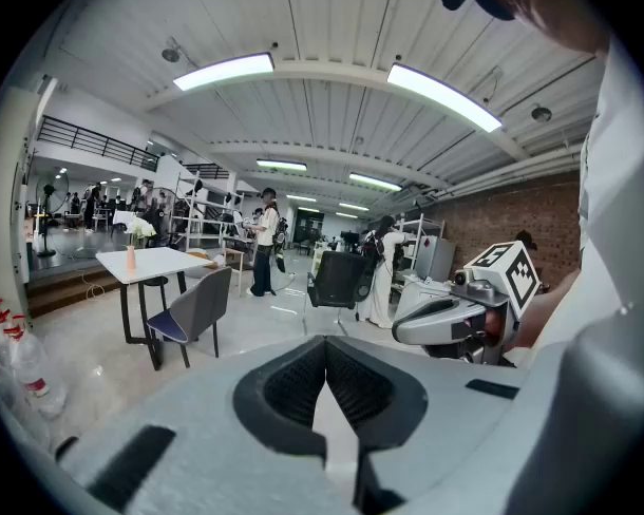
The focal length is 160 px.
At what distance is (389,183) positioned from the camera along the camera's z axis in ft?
10.422

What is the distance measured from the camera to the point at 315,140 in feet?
8.813

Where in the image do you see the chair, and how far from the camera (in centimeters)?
(189, 316), 62.5 centimeters

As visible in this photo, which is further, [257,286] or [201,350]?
[257,286]

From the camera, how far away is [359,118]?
1873mm

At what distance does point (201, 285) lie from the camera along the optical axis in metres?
0.645

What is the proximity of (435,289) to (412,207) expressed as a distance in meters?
3.478

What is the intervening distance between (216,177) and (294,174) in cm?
336.3

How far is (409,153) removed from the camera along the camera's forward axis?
7.934 ft

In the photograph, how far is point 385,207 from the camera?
4.743 meters

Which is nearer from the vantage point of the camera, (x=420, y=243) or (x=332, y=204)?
(x=420, y=243)

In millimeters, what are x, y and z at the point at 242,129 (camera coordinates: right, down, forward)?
(-1544, -2483, 2399)

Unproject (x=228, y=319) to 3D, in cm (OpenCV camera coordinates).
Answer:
(-107.5, 71.2, 161.8)

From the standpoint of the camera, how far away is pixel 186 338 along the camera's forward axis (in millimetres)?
648

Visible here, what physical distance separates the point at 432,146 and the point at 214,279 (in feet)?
10.907

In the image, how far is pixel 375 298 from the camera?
2.069m

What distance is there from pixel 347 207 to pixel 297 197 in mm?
1618

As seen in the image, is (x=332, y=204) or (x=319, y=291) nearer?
(x=319, y=291)
